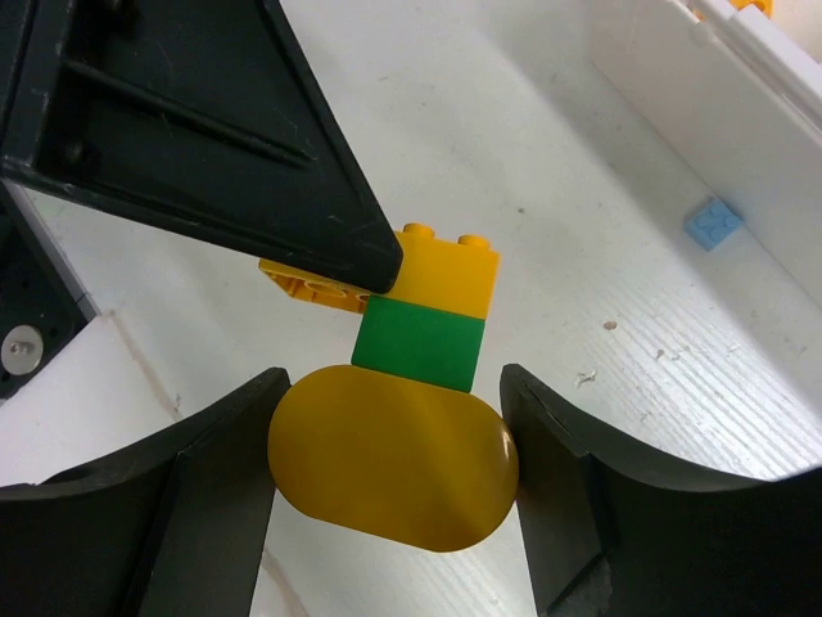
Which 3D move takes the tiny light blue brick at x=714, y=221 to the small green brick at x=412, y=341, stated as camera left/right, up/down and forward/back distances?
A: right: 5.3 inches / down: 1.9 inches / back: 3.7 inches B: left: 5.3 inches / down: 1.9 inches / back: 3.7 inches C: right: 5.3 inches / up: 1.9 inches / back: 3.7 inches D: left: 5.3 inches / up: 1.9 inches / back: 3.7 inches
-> B
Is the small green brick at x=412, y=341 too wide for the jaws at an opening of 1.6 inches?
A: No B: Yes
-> A
